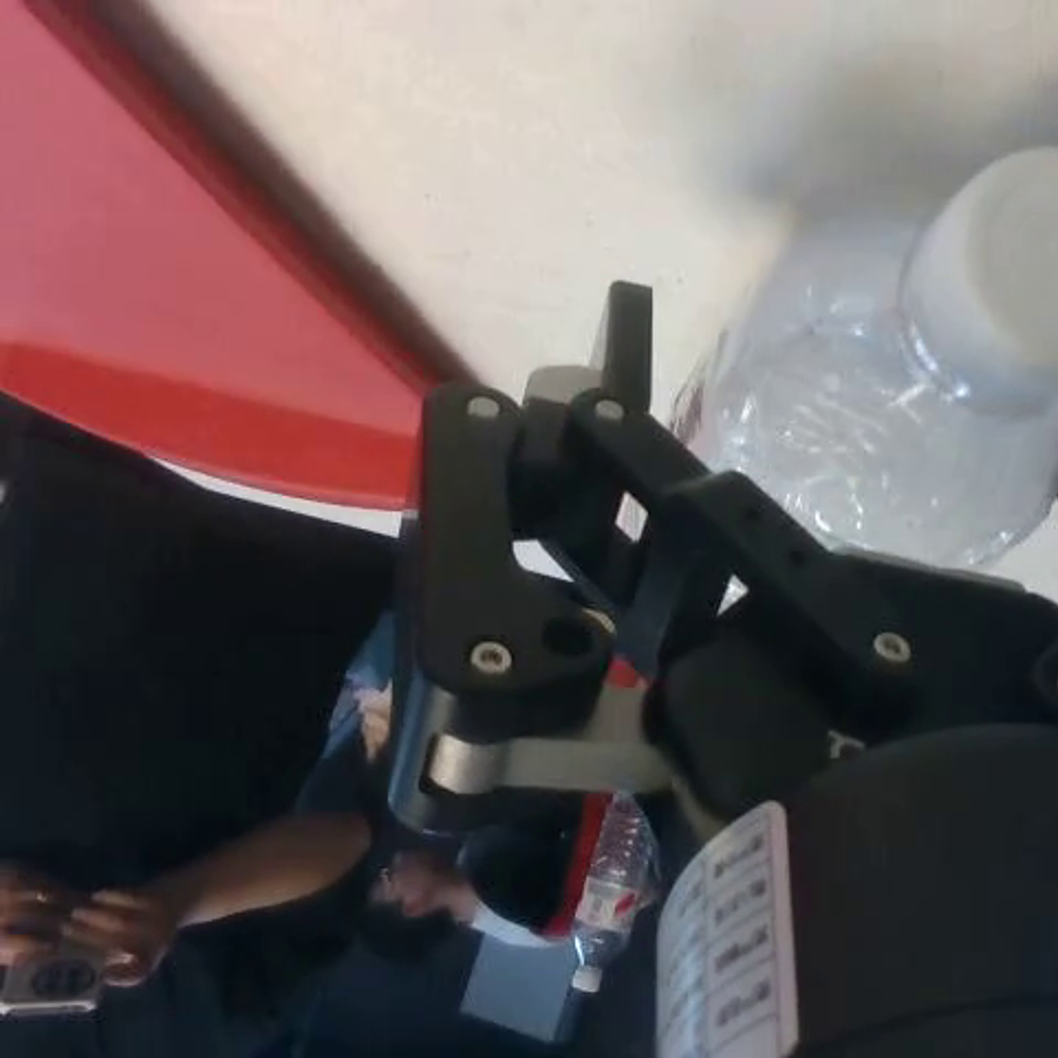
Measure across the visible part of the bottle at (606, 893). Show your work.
Physical size ≈ 7.1 cm
Endpoints: (585, 888), (643, 904)
Size in the image = √((643 - 585)² + (904 - 888)²) = 60 px
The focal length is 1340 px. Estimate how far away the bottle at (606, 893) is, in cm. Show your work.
Distance = focal length · physical size / size in the image = 1340 · 7.1 / 60 = 158.6 cm
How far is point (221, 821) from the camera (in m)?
1.399
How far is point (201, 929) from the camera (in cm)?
137.3
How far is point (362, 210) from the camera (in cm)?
31.1
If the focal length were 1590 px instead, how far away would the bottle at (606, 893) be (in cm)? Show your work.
Distance = focal length · physical size / size in the image = 1590 · 7.1 / 60 = 188.2 cm
